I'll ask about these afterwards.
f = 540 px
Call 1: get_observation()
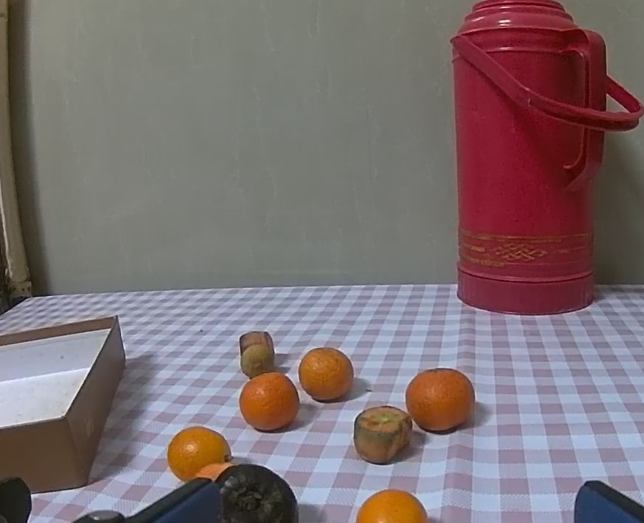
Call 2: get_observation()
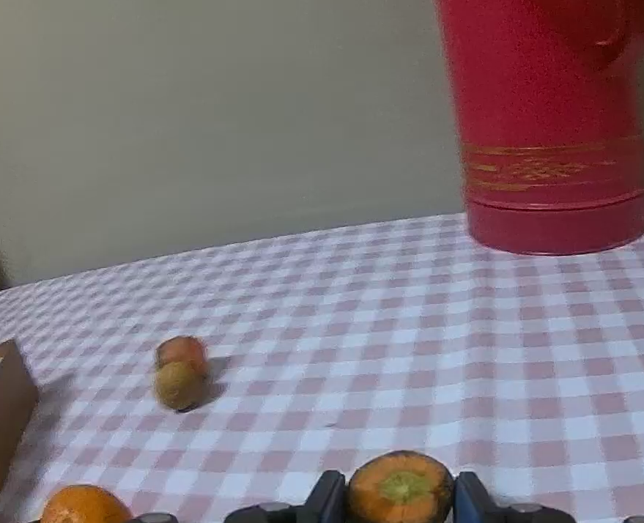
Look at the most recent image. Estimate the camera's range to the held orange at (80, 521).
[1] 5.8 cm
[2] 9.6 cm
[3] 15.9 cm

3

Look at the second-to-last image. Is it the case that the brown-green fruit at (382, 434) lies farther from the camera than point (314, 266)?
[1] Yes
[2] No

2

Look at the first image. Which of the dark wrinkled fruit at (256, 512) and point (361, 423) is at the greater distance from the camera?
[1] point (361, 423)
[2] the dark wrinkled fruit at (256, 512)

1

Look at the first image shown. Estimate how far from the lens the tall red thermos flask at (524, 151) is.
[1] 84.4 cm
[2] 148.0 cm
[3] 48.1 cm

3

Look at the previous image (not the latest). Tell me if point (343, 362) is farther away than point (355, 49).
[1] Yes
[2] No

2

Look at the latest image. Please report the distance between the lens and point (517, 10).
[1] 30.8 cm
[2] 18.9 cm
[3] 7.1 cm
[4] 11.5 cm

1

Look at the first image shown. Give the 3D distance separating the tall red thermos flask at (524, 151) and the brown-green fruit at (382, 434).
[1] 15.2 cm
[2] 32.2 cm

2

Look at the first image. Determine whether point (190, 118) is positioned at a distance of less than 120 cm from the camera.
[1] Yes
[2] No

1

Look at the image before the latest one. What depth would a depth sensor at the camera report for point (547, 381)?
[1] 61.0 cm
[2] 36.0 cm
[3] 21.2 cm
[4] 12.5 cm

2

